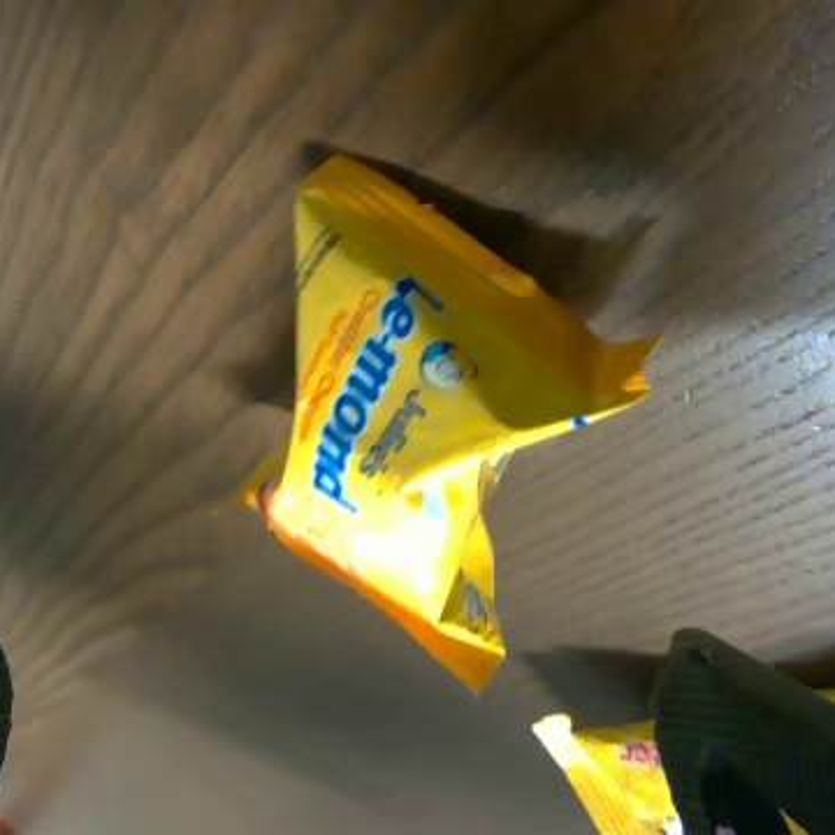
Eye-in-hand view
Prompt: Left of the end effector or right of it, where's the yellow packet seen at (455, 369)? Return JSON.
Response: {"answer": "right"}

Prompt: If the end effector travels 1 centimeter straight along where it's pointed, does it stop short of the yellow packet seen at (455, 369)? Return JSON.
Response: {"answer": true}

